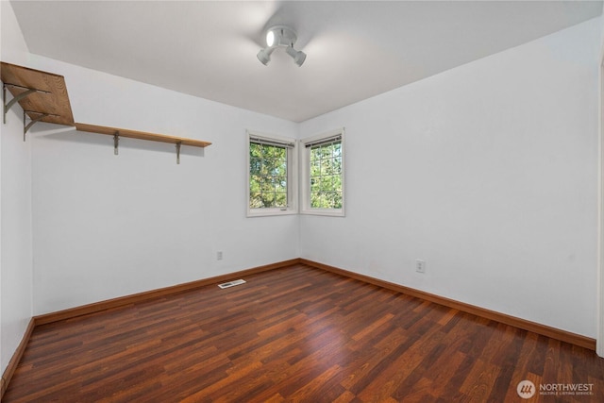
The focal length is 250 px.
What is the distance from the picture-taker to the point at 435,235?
108 inches

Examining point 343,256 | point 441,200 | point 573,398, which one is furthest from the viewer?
point 343,256

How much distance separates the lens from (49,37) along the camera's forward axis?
80.1 inches

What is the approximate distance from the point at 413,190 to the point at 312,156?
1.95 meters

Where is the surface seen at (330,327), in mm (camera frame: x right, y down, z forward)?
(253, 1110, 2184)

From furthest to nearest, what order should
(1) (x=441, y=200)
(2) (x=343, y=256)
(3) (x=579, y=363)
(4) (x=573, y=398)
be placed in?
(2) (x=343, y=256) → (1) (x=441, y=200) → (3) (x=579, y=363) → (4) (x=573, y=398)

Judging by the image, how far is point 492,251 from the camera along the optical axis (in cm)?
235

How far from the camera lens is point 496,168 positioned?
231 centimetres

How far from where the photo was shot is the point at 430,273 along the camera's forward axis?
277cm

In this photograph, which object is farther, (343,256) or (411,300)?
(343,256)

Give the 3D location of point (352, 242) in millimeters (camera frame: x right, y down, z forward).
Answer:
(731, 587, 3602)

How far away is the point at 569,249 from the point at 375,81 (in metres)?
2.38

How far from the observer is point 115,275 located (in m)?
2.66

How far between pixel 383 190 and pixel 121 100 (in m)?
3.21

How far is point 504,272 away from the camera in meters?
2.28

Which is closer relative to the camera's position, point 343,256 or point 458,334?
point 458,334

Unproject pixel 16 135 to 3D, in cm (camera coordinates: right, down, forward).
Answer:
(-213, -49, 185)

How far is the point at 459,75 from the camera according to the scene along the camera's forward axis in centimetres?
255

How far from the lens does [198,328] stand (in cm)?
220

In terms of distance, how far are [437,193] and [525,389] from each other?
173cm

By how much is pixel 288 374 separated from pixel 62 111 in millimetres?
2611

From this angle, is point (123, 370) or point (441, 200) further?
point (441, 200)

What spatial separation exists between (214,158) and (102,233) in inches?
60.0
